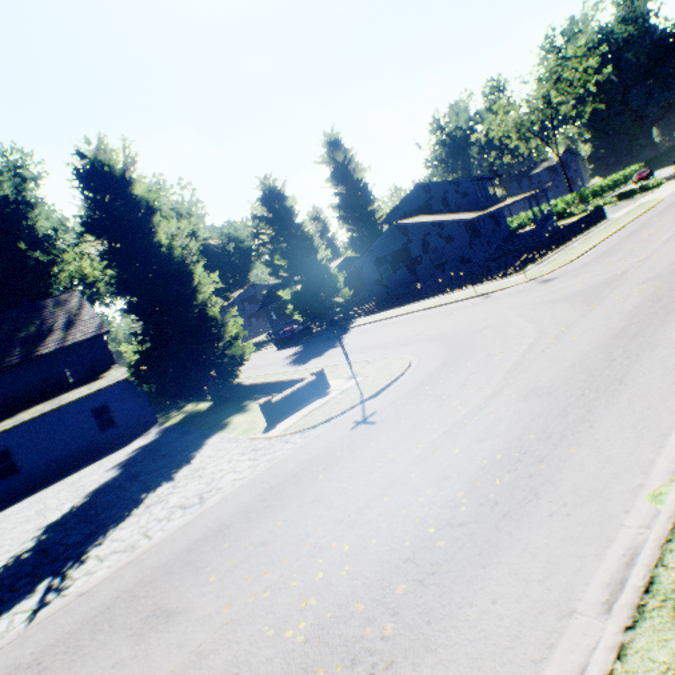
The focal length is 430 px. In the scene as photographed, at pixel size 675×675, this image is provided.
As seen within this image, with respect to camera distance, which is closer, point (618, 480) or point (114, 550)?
point (618, 480)

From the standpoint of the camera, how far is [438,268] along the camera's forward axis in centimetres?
3702

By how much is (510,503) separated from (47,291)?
43.4 meters

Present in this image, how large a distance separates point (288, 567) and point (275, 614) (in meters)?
0.92

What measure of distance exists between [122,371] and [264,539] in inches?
946

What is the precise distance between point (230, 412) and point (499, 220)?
131ft

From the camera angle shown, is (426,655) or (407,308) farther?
(407,308)

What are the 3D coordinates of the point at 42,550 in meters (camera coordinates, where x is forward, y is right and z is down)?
(12.83, -8.63, 6.20)

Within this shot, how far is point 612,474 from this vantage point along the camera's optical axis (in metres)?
5.94

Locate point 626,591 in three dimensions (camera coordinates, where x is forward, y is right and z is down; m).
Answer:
(4.17, 2.78, 2.43)

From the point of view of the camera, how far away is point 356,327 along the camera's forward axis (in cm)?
3332

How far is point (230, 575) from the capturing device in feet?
24.4

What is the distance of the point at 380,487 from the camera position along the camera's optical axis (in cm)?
816

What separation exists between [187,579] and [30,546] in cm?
926

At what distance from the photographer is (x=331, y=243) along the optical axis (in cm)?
7411

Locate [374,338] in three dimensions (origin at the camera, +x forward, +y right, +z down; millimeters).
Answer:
(24998, 2174, 5)

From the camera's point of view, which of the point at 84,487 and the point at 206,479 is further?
the point at 84,487

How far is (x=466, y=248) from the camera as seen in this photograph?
35.3m

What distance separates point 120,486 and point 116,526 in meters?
4.56

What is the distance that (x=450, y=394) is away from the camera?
11356 mm

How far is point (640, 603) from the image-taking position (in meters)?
4.00

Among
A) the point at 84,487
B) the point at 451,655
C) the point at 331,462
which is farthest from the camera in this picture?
the point at 84,487

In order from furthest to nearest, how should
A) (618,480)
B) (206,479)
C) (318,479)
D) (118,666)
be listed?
(206,479)
(318,479)
(118,666)
(618,480)
